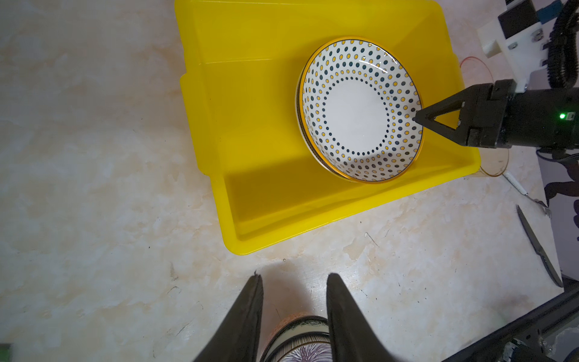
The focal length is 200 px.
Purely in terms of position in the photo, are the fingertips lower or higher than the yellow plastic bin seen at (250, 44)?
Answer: Lower.
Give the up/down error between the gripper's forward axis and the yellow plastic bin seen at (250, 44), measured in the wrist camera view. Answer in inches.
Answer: Up 4.4 inches.
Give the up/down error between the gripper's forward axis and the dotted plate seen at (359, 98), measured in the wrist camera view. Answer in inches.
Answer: Up 1.7 inches.
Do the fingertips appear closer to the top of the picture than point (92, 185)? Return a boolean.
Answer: False.
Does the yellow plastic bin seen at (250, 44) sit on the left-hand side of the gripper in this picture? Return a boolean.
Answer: True
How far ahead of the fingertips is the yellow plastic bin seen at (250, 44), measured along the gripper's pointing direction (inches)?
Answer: 10.2 inches.
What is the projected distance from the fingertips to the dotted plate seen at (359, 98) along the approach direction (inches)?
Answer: 11.0 inches.
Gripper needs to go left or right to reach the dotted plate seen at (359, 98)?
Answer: Right.
